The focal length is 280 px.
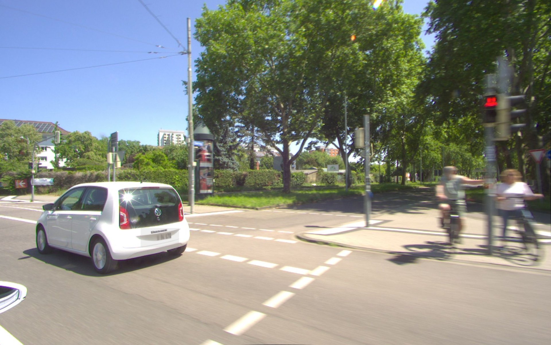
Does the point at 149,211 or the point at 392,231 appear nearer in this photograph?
the point at 149,211

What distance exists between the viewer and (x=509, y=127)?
5.54m

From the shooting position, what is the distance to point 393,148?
61.2 meters

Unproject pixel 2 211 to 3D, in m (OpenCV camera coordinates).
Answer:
(-14.11, 1.66, 14.55)

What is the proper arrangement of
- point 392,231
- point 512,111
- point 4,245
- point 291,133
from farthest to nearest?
1. point 291,133
2. point 392,231
3. point 4,245
4. point 512,111

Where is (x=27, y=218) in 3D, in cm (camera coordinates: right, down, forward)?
(-1006, 160, 1140)

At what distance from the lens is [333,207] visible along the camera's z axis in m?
16.4

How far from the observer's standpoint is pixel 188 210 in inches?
205

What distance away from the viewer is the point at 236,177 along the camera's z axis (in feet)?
138

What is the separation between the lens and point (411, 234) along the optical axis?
8099 mm

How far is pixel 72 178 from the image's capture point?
29.7 metres

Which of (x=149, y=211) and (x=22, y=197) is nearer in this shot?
(x=149, y=211)

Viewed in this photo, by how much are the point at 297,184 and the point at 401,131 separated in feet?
69.5

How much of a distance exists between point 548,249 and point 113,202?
30.1 ft

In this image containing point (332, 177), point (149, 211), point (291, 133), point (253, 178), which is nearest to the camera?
point (149, 211)

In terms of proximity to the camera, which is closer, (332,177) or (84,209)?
(84,209)

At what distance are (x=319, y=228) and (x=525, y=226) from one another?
5085 mm

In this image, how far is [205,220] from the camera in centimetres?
1116

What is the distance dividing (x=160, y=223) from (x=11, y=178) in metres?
35.9

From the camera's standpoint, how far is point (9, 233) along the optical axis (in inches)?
326

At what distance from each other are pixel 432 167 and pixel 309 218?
261 feet

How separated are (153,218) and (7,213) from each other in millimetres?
14179

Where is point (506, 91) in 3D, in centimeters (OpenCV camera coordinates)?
(437, -156, 535)
